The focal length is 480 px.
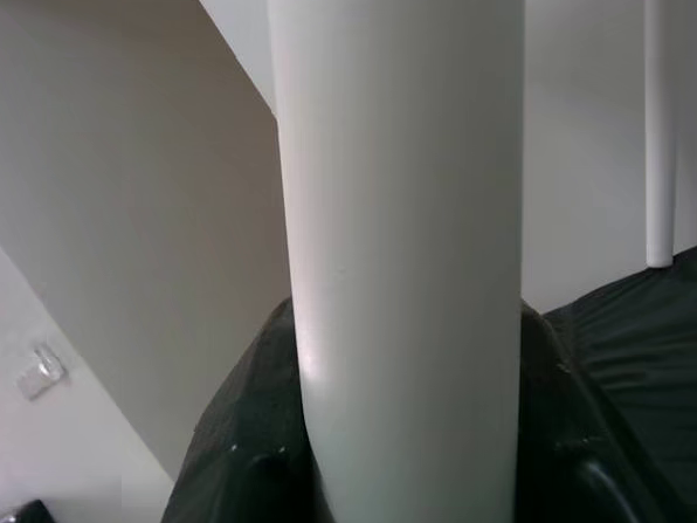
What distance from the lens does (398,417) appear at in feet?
0.184

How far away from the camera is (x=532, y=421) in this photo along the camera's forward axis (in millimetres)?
60

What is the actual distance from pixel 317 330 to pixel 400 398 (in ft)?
0.041

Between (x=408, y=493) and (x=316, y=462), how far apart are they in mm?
12

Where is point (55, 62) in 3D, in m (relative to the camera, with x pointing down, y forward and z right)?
(-0.377, 0.913, -0.555)

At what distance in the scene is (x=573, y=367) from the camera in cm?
6.6

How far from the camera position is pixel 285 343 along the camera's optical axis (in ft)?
0.232

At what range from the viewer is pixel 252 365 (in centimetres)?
6.9

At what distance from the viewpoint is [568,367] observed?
6.6cm

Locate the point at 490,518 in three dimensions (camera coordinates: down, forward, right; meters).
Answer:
(0.032, 0.060, 0.018)

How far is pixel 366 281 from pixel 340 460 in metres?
0.022

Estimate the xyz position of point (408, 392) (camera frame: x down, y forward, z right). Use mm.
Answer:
(15, 56, 7)

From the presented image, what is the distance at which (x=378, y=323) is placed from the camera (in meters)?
0.056

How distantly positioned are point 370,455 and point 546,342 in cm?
3.1

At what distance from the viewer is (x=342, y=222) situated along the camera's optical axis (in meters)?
0.057

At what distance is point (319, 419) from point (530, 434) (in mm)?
26

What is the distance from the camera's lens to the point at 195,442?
61 mm
